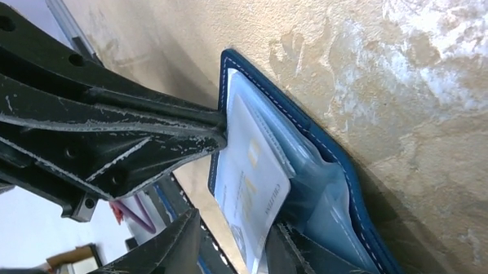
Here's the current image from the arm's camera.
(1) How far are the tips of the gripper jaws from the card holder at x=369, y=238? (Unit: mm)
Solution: Looks like 66 mm.
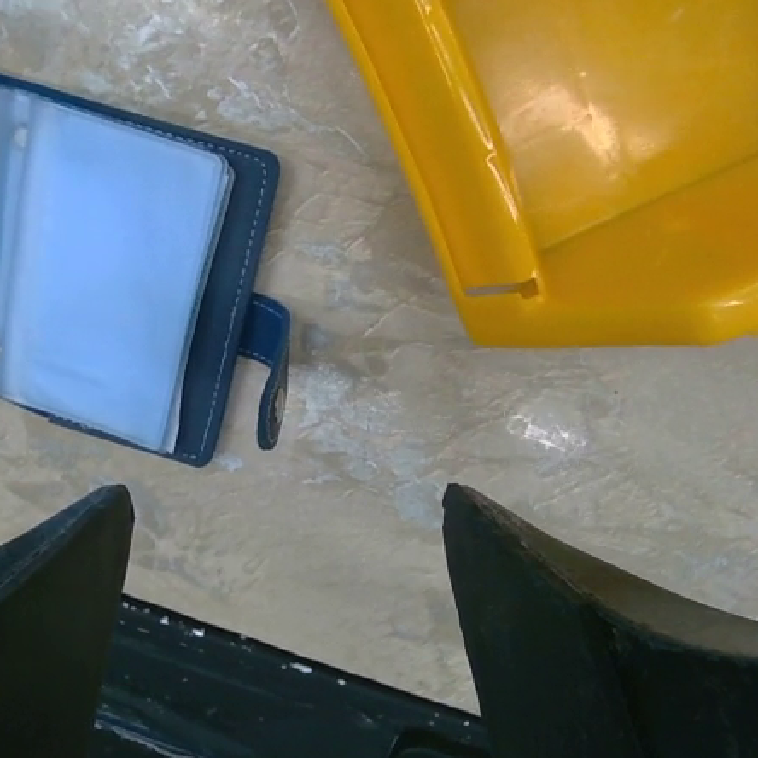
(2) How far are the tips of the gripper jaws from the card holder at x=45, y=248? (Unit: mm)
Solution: Looks like 116 mm.
